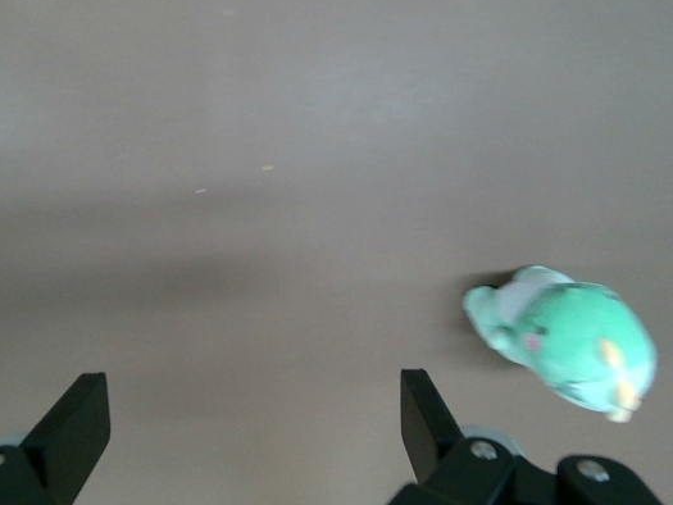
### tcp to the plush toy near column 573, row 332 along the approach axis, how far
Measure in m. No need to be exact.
0.25 meters

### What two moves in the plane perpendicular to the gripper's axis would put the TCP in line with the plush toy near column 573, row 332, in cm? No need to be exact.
right: 26 centimeters; down: 8 centimeters

